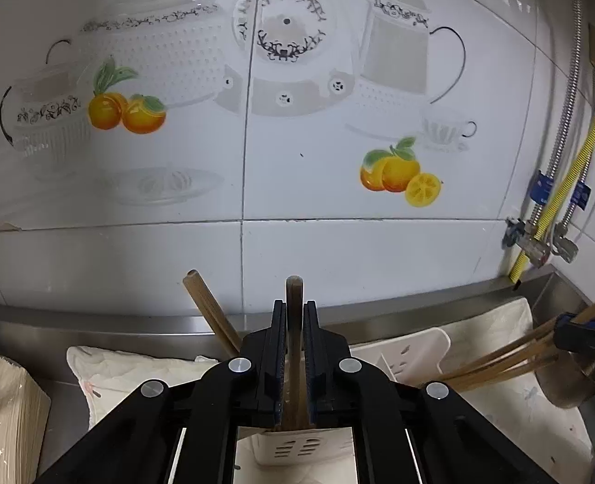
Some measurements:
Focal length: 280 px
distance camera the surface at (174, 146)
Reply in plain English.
Looks like 0.190 m.
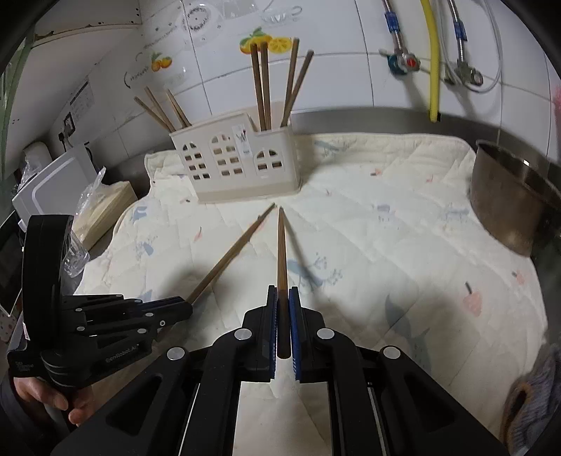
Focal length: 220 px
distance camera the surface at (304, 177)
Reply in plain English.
Looks like 0.372 m.
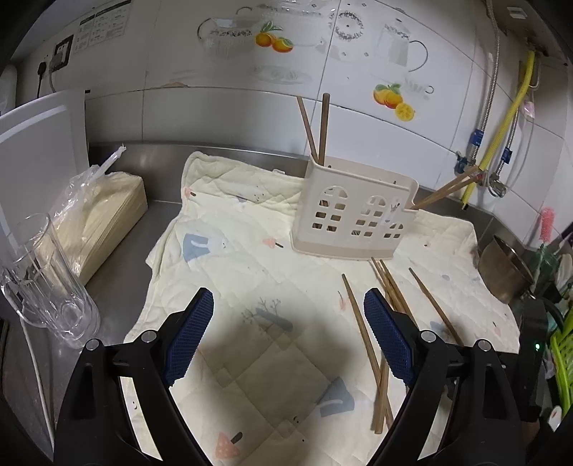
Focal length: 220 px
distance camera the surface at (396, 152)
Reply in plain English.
Looks like 0.397 m.
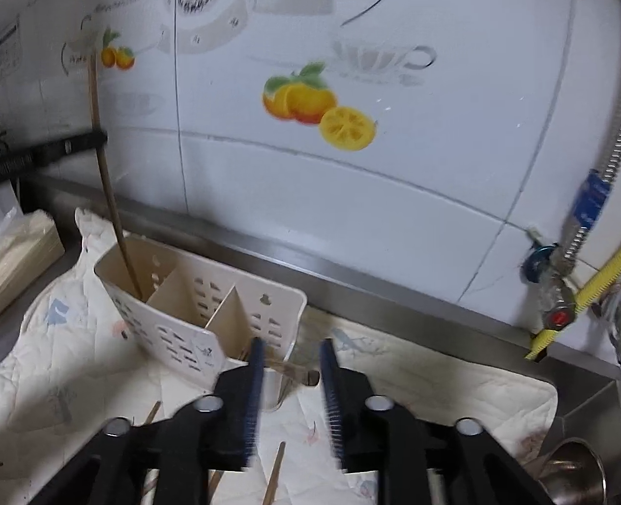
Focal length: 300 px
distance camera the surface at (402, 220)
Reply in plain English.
Looks like 0.267 m.
